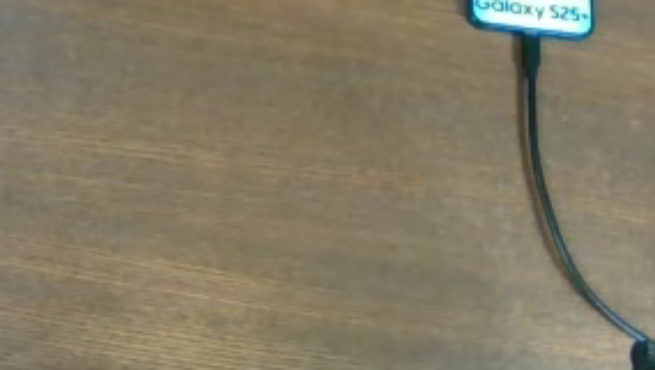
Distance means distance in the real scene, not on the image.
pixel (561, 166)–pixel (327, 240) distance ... 0.141 m.
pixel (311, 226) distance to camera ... 0.386 m.
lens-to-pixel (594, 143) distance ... 0.431 m.
